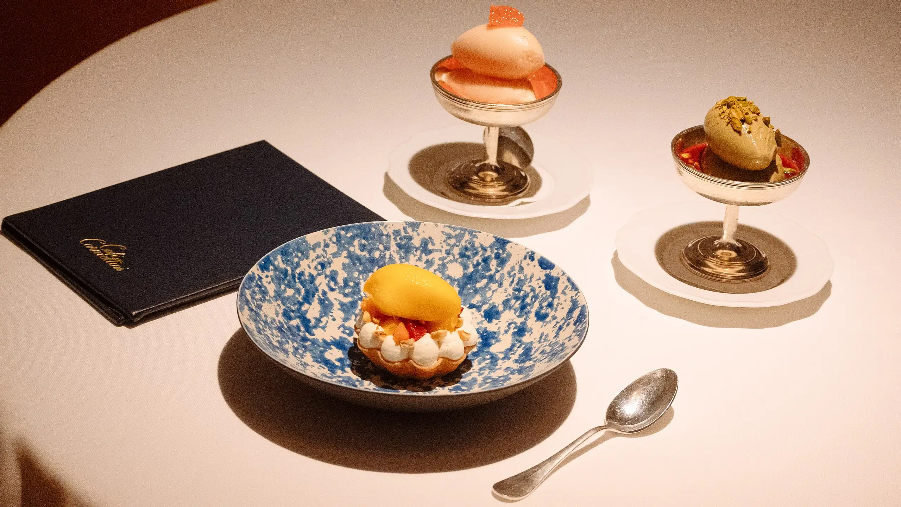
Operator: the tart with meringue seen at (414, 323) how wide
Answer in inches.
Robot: 3.1 in
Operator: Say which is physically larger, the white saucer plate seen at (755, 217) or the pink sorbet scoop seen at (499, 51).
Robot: The white saucer plate
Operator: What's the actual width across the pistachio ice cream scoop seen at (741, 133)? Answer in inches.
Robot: 2.3 in
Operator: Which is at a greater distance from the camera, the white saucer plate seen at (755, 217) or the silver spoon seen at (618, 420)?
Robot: The white saucer plate
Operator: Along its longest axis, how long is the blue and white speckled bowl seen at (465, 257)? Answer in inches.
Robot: 9.3 in
